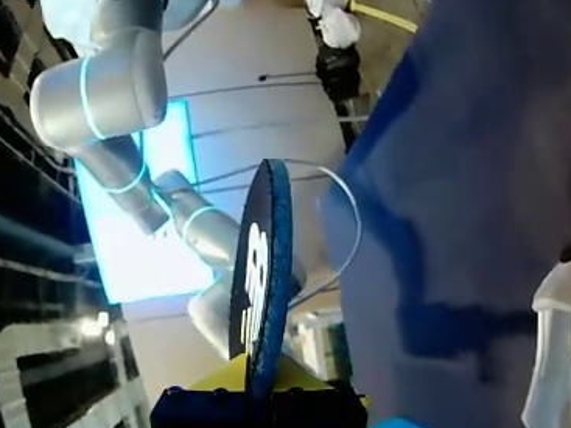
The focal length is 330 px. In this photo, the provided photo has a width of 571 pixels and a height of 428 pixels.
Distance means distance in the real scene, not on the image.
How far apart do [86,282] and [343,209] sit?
7235mm

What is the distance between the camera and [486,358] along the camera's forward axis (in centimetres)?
36.5

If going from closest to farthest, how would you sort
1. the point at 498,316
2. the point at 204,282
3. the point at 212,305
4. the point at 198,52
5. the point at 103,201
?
the point at 498,316 → the point at 212,305 → the point at 103,201 → the point at 204,282 → the point at 198,52

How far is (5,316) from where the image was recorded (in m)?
3.691

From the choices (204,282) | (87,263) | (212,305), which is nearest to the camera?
(212,305)

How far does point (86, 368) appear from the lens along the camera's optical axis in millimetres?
5507

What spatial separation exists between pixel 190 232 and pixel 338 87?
6.706 ft

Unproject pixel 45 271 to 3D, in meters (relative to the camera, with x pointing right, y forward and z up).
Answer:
(-4.557, 5.006, -1.061)

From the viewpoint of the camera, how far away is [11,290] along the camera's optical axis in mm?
3996

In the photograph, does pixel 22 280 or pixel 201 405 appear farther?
pixel 22 280

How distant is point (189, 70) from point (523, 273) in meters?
2.591

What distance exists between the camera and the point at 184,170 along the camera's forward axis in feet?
5.436

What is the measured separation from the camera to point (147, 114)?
1.209 ft

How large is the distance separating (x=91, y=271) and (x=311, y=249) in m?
6.199

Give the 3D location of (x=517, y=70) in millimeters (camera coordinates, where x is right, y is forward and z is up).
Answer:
(251, 265, 156)

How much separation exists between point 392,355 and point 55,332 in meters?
6.550

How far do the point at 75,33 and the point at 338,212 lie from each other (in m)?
0.789

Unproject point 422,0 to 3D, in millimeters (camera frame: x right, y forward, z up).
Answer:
(707, 1304, 1077)

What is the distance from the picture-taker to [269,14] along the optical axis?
2.530m

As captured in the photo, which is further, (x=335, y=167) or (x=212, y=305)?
(x=335, y=167)

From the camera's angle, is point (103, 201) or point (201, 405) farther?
point (103, 201)

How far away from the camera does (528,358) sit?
0.286 meters

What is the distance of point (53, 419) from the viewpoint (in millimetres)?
3980
